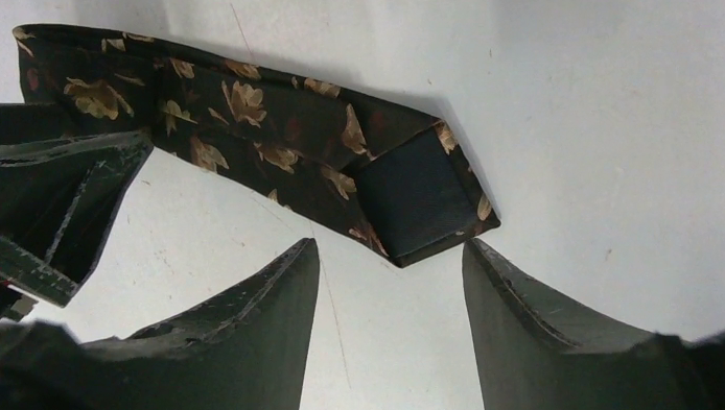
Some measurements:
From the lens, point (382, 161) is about 22 centimetres away.
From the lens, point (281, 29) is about 24 centimetres away.
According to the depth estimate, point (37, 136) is 24 centimetres from the camera.
